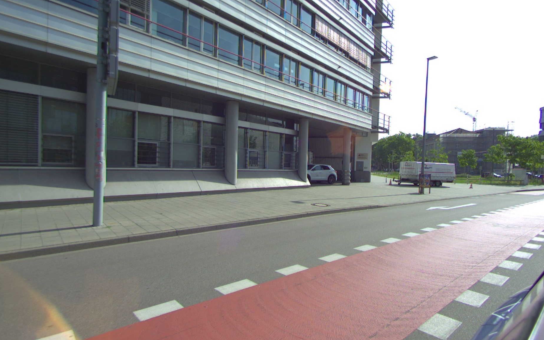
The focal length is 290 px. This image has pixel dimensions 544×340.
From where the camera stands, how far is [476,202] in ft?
48.0

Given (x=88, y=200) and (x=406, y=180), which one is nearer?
(x=88, y=200)

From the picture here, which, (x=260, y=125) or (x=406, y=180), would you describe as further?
(x=406, y=180)

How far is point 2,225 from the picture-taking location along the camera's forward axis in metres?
6.12

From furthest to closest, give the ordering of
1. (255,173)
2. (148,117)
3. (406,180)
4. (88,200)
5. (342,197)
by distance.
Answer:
(406,180), (255,173), (342,197), (148,117), (88,200)

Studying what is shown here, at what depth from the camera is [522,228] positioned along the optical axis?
795cm

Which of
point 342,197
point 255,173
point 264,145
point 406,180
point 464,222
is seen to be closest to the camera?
point 464,222

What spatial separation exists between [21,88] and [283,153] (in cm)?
1264

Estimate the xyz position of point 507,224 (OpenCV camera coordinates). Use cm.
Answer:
(665, 147, 846)

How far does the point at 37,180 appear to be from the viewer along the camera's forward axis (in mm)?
8704

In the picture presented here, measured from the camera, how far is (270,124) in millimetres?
17181

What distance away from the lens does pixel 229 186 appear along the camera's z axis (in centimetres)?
1380

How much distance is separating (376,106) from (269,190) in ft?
59.3

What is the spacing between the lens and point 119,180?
10.4m

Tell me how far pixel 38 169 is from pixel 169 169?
4439mm

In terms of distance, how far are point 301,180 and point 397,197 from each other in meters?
5.53

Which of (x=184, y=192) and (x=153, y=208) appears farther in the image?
(x=184, y=192)

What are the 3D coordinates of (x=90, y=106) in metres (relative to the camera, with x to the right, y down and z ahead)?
(-5.96, -2.03, 9.53)

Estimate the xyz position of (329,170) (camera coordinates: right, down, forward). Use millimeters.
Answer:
(4598, 75, 23605)

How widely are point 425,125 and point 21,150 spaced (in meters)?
20.8

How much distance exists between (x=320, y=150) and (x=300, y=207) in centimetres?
2042

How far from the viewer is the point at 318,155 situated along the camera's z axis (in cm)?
2994

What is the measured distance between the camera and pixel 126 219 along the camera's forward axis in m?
7.22
